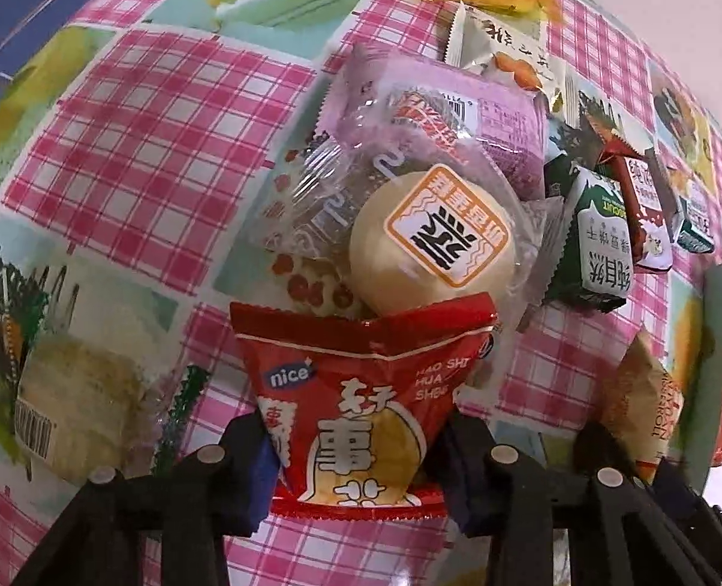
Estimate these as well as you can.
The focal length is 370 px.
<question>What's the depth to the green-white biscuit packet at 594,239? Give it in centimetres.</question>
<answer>It's about 14.0 centimetres away.</answer>
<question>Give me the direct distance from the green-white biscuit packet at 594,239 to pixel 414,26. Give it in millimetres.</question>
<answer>About 162 millimetres.</answer>
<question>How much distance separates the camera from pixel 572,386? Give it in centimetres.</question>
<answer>About 15.2 centimetres.</answer>
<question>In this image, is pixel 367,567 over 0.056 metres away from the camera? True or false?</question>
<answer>True.</answer>
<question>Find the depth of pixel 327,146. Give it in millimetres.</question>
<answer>114 millimetres or so.</answer>
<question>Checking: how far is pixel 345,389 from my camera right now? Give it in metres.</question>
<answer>0.077 metres, roughly.</answer>
